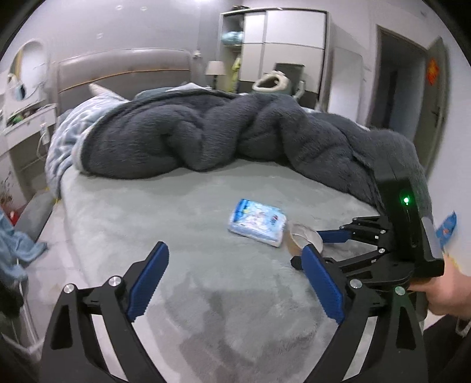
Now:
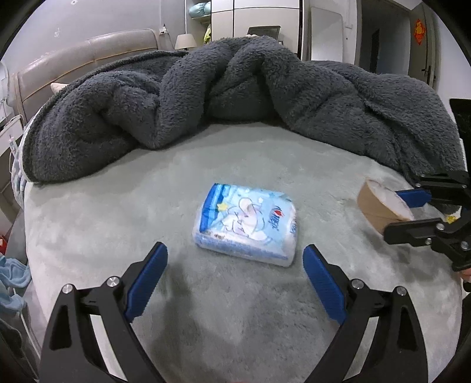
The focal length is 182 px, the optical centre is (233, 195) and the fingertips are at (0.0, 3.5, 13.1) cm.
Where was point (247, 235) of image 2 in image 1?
[258, 226]
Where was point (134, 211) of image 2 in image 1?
[187, 208]
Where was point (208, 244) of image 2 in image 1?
[236, 228]
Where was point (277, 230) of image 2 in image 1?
[274, 226]
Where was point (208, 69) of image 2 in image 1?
[242, 119]
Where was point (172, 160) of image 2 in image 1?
[210, 181]
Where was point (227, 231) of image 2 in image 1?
[247, 223]
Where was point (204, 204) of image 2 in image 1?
[235, 208]
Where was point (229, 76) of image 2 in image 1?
[256, 126]
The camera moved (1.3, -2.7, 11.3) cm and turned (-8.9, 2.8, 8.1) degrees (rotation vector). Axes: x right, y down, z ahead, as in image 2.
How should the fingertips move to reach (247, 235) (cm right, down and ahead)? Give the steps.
In image 1: (258, 226)
Lens distortion: small
Corrected for the turn = (258, 226) rotated by (8.9, -2.8, -8.1) degrees = (251, 194)
Shift in y = 194 - 235 = -41 px
Pixels from centre = 194 - 195 = -1 px
Depth = (focal length × move down - pixels from centre × move ahead) / shift = (182 × (-2.7) - (-1) × 11.3) / (-41) = (-491.4 - (-11.3)) / (-41) = -480.1 / (-41) = 11.7 cm
Right of the camera = (x - centre x) × depth / focal length = (247 - 233) × 11.7 / 182 = 0.9 cm
Down from the camera = (y - centre y) × depth / focal length = (235 - 195) × 11.7 / 182 = 2.6 cm
Offset = (right, down, depth) - fingertips = (0.9, 2.6, 11.7) - (0.0, 3.5, 13.1) = (0.9, -0.9, -1.4) cm
Between the fingers? maybe
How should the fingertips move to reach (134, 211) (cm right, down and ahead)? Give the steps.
In image 1: (187, 208)
Lens distortion: too large to triangulate
Depth by eye ≈ 16.0 cm
Right of the camera ≈ -9.9 cm
Down from the camera ≈ 1.6 cm
Offset = (right, down, depth) - fingertips = (-9.9, 1.6, 16.0) - (0.0, 3.5, 13.1) = (-9.9, -1.9, 2.9) cm
Between the fingers? no
